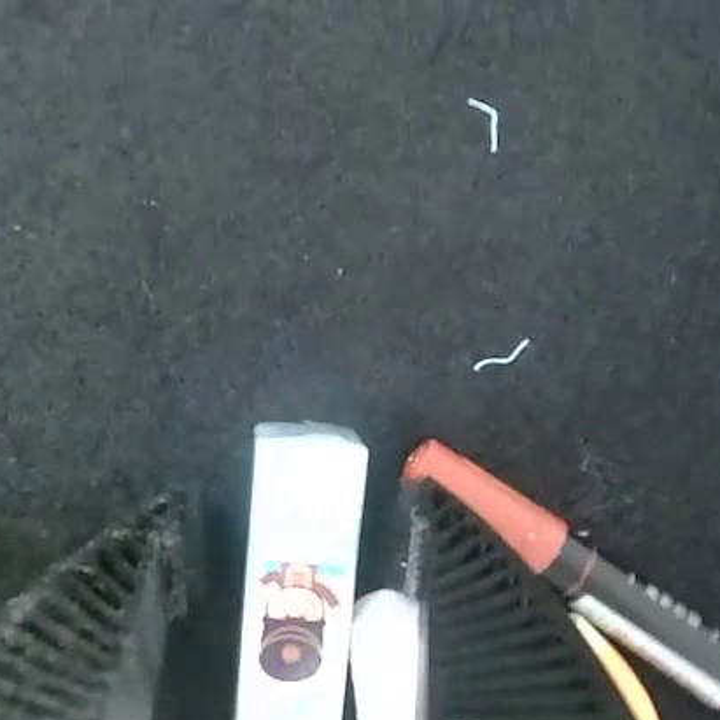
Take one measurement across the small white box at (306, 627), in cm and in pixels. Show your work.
Real size ≈ 1.5 cm
Edge pixels: (242, 623), (348, 631)
Apparent size = √((348 − 242)² + (631 − 623)²) = 106 px
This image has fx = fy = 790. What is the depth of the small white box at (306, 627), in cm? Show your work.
Depth = focal length × real size ÷ apparent size = 790 × 1.5 ÷ 106 = 11.2 cm
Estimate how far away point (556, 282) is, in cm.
12.0
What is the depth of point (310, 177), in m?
0.118
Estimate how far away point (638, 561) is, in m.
0.127
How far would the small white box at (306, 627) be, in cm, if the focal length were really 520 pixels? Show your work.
Depth = focal length × real size ÷ apparent size = 520 × 1.5 ÷ 106 = 7.4 cm
